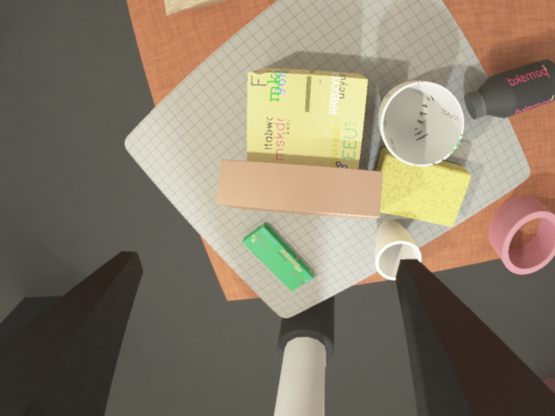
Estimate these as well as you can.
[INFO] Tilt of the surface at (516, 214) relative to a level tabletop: 90 degrees
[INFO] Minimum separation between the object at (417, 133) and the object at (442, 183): 1 centimeter
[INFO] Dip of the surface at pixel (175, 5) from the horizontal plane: 24 degrees
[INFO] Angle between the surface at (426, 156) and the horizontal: 86 degrees
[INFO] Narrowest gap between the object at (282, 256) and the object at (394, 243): 10 centimeters
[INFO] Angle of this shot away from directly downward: 27 degrees
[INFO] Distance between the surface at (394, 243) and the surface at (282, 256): 15 centimeters
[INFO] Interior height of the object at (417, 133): 8 centimeters
